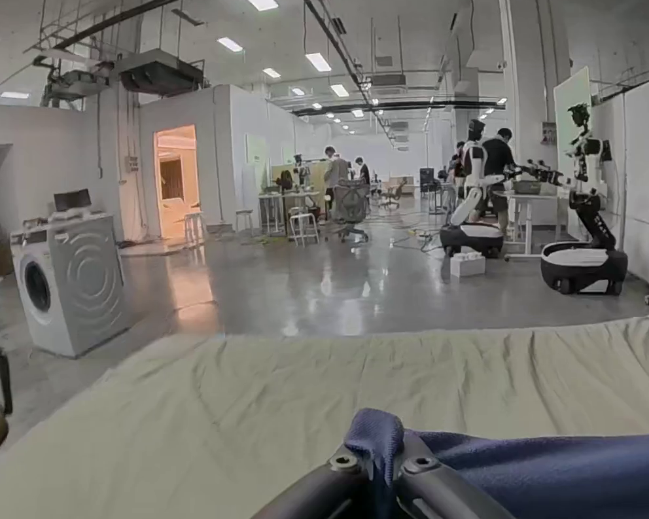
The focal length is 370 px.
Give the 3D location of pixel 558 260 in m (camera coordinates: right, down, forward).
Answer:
(1.808, -0.005, 2.513)

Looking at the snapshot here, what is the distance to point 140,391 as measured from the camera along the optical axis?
0.81 m

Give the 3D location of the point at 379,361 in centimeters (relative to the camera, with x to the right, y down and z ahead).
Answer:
(13.1, 24.9, 87.9)

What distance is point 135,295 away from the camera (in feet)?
12.14

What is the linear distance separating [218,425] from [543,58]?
668.0 cm

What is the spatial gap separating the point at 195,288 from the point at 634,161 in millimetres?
4423

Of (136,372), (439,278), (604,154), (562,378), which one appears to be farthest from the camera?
(439,278)

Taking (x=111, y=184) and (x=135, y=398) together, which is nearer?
(x=135, y=398)

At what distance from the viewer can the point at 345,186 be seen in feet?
17.02

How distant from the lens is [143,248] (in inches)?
252.83

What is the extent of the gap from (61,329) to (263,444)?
2.11m

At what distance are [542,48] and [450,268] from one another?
442.2 centimetres

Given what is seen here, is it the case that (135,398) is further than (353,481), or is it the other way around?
(135,398)

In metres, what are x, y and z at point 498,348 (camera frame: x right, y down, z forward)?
(0.440, 0.227, 0.858)

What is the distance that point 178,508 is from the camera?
1.487ft

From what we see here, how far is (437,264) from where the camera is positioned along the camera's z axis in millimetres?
3807

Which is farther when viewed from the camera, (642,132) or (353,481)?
(642,132)

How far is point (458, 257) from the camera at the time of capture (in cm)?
334.5

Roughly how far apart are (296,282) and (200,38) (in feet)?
19.60

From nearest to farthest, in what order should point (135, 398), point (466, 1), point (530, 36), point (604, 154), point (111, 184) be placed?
point (135, 398)
point (604, 154)
point (530, 36)
point (466, 1)
point (111, 184)

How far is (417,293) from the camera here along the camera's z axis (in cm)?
299.5

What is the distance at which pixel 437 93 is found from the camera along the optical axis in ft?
23.70

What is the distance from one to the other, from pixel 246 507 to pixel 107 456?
0.31 m
